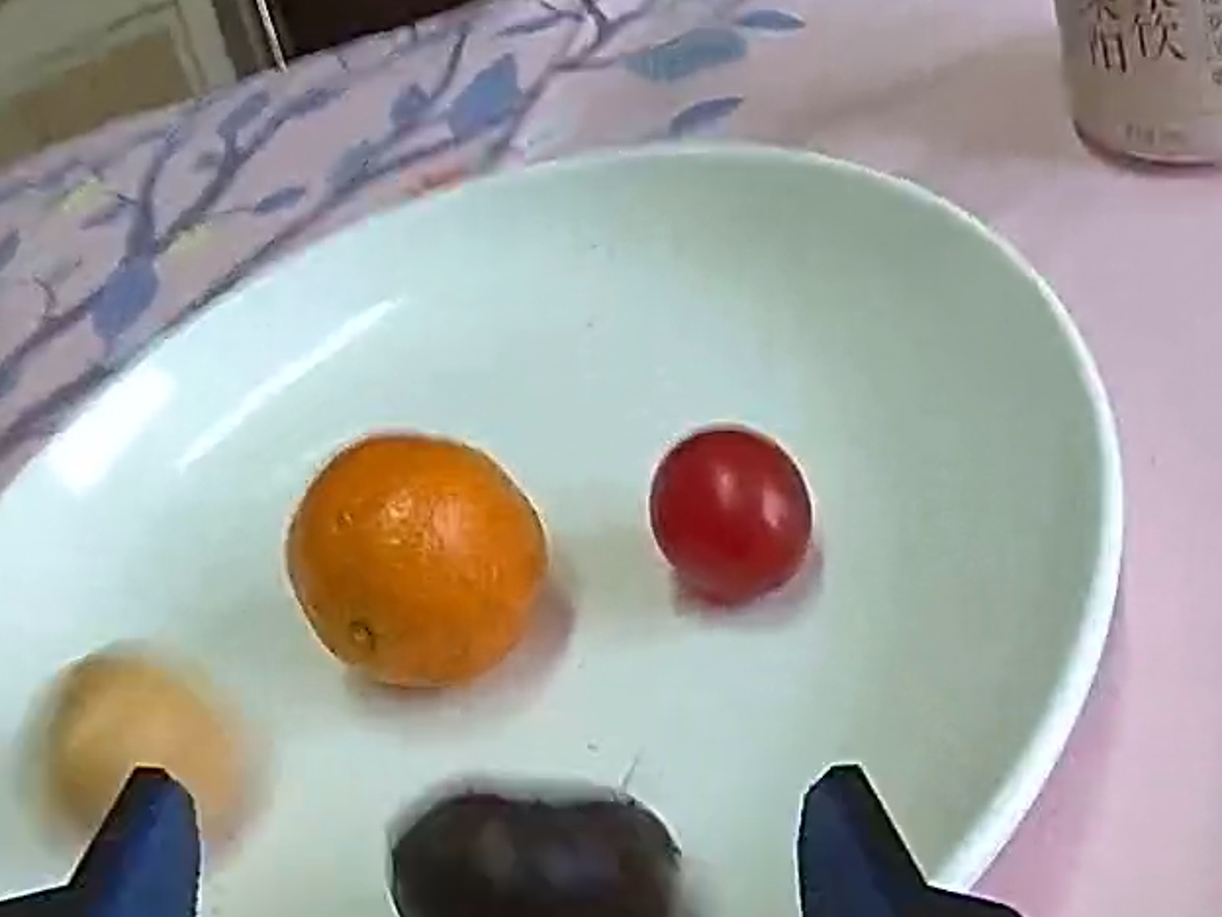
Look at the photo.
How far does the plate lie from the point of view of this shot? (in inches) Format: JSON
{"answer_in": 11.7}
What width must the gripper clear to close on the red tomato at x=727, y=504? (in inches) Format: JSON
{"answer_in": 1.1}
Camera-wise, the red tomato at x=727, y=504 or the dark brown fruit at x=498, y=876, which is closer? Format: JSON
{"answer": "dark brown fruit"}
